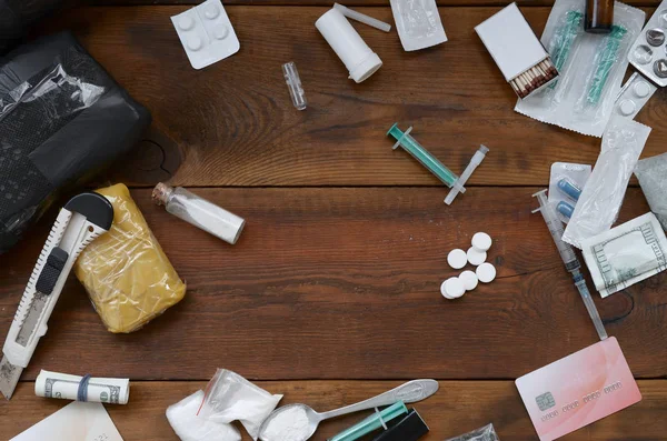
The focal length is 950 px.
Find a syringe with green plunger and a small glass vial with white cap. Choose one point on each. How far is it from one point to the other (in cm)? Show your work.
Syringe with green plunger: at (435, 162), depth ≈ 72.6 cm
Small glass vial with white cap: at (199, 212), depth ≈ 72.0 cm
Offset in the image plane ≈ 18.3 cm
Depth offset = 72.6 − 72.0 = 0.6 cm
Distance = √(offset in the image plane² + depth offset²) = √(18.3² + 0.6²) = 18.3 cm
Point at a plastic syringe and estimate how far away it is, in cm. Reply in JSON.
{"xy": [569, 259], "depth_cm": 72.8}
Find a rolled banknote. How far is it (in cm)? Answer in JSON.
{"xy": [82, 390], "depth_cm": 70.9}
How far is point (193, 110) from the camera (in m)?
0.729
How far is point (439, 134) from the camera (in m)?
0.732
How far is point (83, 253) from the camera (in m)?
0.708
